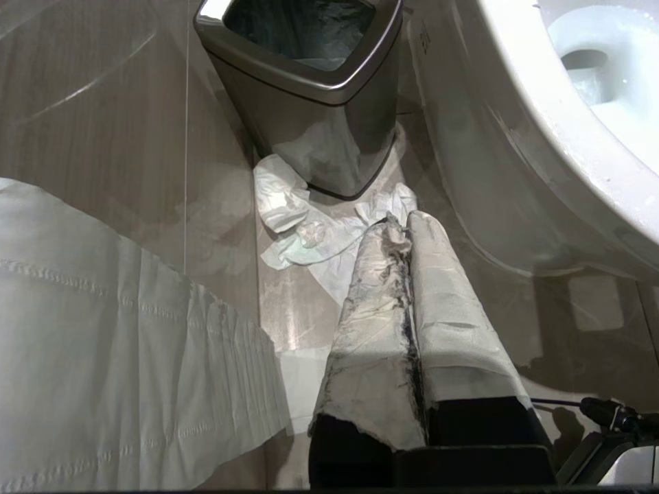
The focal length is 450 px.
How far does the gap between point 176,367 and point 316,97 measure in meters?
0.393

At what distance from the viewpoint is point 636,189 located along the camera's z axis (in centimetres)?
30.5

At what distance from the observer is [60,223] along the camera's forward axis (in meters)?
0.140

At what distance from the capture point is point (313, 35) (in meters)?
0.648

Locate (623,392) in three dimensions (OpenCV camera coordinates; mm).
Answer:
(444, 220, 636)

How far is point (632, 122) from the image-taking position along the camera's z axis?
0.496m

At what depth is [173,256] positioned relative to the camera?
47.4 cm

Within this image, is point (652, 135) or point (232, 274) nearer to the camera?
point (652, 135)

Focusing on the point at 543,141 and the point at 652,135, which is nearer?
the point at 543,141

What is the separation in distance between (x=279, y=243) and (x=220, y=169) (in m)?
0.187

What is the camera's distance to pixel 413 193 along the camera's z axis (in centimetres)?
77.9

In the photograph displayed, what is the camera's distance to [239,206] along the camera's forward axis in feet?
2.354

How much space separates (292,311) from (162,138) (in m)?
0.369

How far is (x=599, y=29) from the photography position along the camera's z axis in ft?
1.677

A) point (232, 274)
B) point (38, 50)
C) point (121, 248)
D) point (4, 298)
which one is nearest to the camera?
point (4, 298)

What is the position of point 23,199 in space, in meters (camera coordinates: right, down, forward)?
(-0.084, -0.013, 0.129)

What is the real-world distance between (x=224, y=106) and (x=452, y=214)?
1.343 feet

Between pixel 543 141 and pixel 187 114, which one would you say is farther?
pixel 187 114

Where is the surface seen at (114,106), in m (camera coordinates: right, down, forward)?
(-0.183, -0.121, 0.397)

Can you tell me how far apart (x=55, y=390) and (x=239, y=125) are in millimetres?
678

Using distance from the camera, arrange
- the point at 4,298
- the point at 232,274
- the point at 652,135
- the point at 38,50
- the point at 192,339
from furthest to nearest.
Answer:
the point at 232,274
the point at 652,135
the point at 38,50
the point at 192,339
the point at 4,298

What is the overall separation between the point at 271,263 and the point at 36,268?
25.63 inches

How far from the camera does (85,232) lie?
0.495 feet
